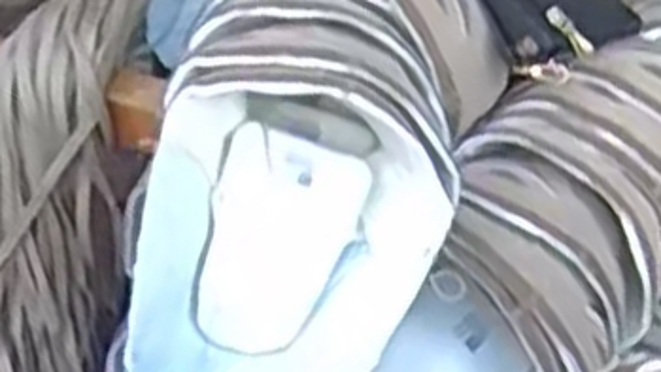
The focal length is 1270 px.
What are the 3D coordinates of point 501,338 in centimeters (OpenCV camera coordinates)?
(11.5, 10.3, 85.5)

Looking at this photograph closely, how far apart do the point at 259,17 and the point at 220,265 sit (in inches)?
6.29

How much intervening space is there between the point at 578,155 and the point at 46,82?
1.174 feet

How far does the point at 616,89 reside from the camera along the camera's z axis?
86.1cm

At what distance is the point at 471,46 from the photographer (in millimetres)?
844

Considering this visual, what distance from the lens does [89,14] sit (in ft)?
2.791

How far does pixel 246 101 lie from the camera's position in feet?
2.642

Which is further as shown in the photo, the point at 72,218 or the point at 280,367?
the point at 72,218

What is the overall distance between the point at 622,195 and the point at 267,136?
24.6 centimetres

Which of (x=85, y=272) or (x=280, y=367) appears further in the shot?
(x=85, y=272)

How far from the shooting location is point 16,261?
88.3 cm

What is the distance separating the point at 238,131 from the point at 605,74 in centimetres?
25.7

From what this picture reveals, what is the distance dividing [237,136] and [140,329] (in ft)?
0.454

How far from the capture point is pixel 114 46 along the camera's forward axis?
0.844 m

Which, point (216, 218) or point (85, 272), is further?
point (85, 272)

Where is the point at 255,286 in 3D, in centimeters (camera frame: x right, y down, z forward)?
(-4.5, 6.1, 78.4)

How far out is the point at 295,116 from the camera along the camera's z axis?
0.832m

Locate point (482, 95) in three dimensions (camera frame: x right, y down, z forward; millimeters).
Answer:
(105, -63, 870)

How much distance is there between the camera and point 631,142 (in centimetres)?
85.9

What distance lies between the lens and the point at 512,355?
2.812ft

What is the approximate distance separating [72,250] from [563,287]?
13.07 inches
